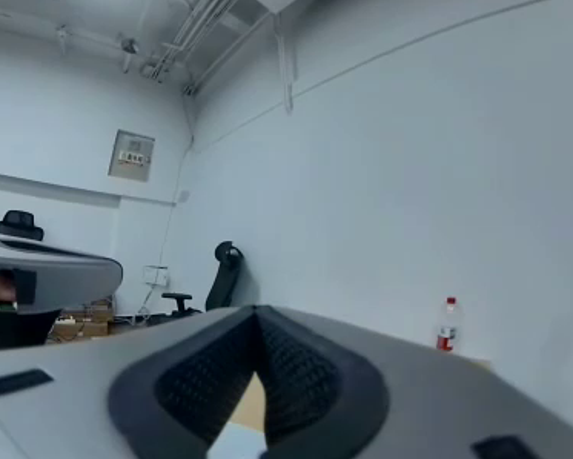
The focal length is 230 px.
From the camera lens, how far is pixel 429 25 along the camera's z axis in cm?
81.8

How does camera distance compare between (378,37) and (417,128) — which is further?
(378,37)

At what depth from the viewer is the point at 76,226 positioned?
1983 millimetres

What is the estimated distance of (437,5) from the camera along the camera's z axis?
76.6cm

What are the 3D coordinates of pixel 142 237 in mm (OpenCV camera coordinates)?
(-1729, 141, 2503)

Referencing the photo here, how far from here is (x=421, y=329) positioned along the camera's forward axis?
0.883m

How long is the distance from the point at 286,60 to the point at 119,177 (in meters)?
2.207

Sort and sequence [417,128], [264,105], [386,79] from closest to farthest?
[417,128], [386,79], [264,105]

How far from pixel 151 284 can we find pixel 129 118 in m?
2.070

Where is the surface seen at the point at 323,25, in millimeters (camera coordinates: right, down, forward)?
(313, -1471, 1303)

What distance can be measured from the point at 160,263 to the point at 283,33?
9.360 ft

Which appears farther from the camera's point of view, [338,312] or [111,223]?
[111,223]

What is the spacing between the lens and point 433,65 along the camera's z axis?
837 millimetres

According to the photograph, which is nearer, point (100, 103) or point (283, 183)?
point (283, 183)

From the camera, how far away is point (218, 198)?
204.6 centimetres

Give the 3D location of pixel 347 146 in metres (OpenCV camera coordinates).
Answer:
(0.336, -0.433, 1.174)

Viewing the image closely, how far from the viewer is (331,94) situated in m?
1.255

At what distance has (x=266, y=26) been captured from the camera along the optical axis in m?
1.716

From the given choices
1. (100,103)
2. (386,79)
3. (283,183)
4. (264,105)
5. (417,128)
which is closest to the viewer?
(417,128)

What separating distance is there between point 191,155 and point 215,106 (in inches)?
27.79

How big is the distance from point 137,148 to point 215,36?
1615 mm

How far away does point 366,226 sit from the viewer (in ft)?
3.580

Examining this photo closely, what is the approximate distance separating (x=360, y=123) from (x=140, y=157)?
249.8 centimetres
